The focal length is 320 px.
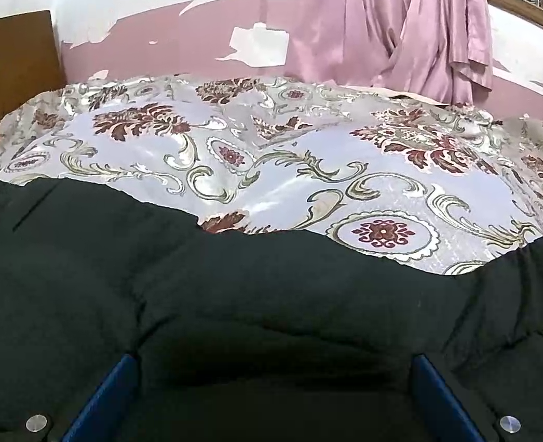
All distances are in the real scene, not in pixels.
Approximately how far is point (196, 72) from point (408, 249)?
1160mm

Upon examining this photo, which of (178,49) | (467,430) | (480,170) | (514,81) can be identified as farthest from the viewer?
(178,49)

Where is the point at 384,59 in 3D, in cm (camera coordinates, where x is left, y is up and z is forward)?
(-36.1, 53.6, 89.8)

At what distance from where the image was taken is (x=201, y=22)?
3.301 feet

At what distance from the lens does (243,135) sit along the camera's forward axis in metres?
0.50

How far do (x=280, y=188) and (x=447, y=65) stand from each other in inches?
34.50

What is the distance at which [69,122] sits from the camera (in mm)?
463

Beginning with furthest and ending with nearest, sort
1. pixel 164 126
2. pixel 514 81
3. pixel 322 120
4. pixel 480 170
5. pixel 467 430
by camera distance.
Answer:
pixel 514 81, pixel 322 120, pixel 164 126, pixel 480 170, pixel 467 430

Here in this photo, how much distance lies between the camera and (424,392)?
0.08 metres

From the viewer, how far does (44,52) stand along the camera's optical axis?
1.01 metres

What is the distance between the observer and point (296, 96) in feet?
2.39

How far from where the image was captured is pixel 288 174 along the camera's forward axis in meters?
0.34

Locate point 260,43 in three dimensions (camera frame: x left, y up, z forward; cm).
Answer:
(3.9, 63.5, 101.3)

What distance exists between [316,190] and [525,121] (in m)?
0.96

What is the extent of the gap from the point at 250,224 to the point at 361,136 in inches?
6.65

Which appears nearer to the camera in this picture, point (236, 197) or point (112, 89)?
point (236, 197)

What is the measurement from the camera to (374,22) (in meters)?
0.83

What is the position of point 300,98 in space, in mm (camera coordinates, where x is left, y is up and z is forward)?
(-68, 294, 724)

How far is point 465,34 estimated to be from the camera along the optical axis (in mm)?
742

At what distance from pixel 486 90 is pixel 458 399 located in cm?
116.6

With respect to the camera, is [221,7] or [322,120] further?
[221,7]

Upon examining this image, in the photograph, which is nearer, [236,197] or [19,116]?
[236,197]

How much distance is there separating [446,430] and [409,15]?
1.08 meters
